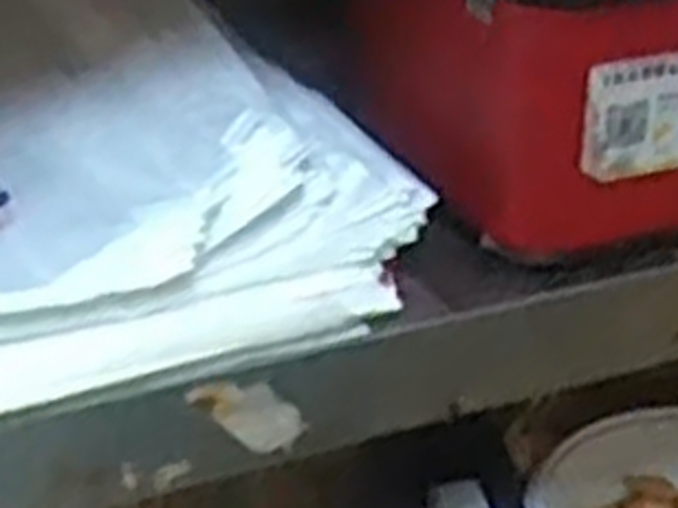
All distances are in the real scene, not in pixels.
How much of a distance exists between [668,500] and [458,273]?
0.995 ft

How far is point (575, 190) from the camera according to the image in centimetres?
54.9

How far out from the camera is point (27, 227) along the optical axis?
0.524 m

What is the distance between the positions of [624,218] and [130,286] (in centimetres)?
17.6

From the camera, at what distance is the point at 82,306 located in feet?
1.649

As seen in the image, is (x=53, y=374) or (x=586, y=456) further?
(x=586, y=456)

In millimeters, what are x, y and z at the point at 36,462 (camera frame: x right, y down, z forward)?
(-97, 68, 524)

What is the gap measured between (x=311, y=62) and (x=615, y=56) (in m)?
0.240

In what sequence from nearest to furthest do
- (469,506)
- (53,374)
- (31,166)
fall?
(53,374), (31,166), (469,506)

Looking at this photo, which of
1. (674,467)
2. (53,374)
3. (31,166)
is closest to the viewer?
(53,374)

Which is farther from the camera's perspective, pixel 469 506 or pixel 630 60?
pixel 469 506

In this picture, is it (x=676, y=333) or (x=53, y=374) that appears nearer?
(x=53, y=374)

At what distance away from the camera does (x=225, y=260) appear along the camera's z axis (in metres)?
0.521

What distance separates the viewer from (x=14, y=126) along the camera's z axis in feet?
1.963

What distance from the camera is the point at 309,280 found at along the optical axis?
537 mm

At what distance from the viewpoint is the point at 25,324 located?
1.641 ft

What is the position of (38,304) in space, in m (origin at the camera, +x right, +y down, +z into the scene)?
(-0.092, 0.016, 0.497)

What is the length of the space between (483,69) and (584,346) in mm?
110

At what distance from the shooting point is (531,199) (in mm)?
556

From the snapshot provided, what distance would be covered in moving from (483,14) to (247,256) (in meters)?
0.117

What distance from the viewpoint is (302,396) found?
0.535m

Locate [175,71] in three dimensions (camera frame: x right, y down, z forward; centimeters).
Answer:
(-6.0, -6.8, 59.5)

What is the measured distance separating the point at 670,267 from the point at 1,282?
23.6cm
